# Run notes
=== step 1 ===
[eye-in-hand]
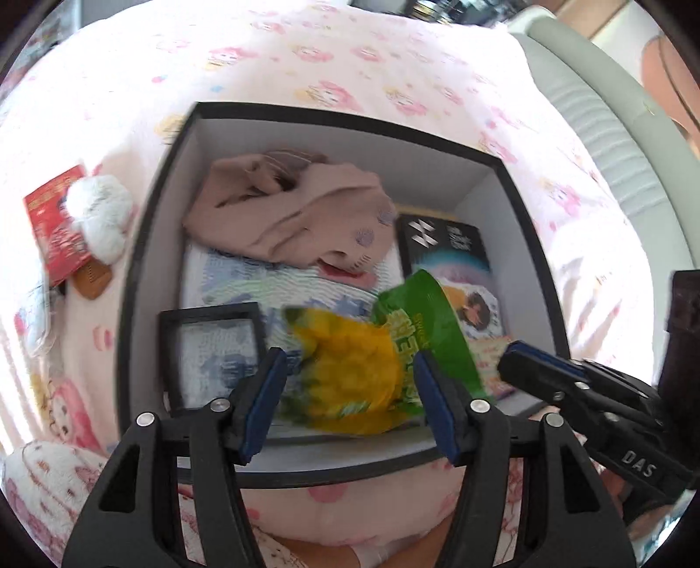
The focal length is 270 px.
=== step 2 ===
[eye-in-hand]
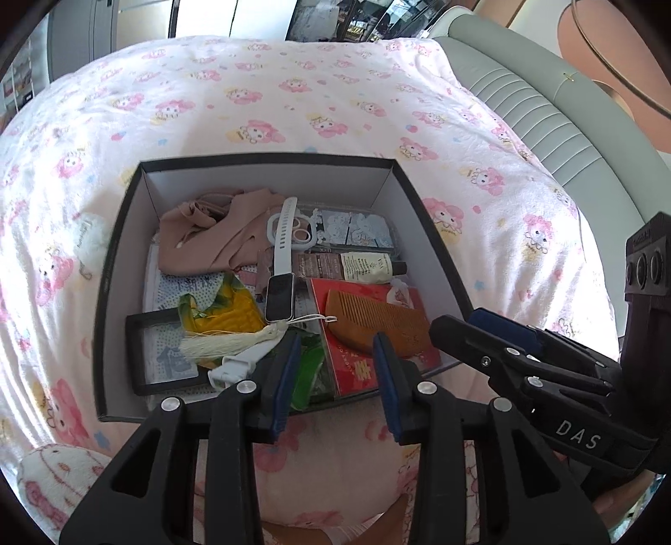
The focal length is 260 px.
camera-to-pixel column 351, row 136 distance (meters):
0.464
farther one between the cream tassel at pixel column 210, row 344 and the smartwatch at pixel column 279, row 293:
smartwatch
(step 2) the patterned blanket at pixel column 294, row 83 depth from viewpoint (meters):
0.537
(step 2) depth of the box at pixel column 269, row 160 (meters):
0.243
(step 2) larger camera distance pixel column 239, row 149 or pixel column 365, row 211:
pixel column 239, row 149
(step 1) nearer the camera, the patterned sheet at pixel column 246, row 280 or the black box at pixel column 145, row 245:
black box
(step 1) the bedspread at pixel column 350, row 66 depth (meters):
0.400
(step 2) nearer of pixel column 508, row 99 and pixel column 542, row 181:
pixel column 542, row 181
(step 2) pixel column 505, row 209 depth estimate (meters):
0.386
